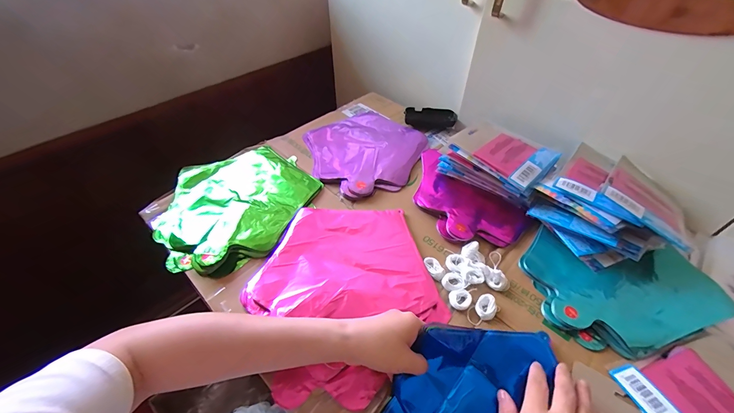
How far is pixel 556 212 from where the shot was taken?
0.476 metres

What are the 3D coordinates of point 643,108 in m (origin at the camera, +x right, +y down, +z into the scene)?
(0.502, -0.178, 0.571)

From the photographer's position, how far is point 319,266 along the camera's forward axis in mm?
439

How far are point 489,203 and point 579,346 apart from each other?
0.232 m

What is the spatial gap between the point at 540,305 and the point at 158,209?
61.8cm

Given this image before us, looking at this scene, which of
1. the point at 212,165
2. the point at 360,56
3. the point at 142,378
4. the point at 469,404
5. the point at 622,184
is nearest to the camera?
the point at 142,378

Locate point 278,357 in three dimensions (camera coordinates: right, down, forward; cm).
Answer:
(-8.9, 15.1, 31.6)

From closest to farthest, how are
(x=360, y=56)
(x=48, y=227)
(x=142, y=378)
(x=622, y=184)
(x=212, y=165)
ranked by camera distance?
(x=142, y=378)
(x=622, y=184)
(x=212, y=165)
(x=48, y=227)
(x=360, y=56)

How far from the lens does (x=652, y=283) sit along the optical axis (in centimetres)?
43.0

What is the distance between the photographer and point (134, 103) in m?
0.915

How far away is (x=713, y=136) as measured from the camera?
0.524 meters

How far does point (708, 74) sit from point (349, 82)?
0.874m

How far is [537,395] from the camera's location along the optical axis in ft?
0.996

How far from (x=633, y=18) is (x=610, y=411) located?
0.497m

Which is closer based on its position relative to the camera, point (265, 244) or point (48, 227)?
point (265, 244)

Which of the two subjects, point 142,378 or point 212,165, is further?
point 212,165

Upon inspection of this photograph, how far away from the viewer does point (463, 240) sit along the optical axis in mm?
475

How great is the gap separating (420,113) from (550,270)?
430 mm

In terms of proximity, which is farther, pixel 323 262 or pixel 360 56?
pixel 360 56

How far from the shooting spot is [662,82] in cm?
54.6

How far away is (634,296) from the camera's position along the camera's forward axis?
0.413m

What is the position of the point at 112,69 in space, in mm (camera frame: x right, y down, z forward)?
(-574, -310, 711)

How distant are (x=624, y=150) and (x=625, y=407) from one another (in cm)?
47.3
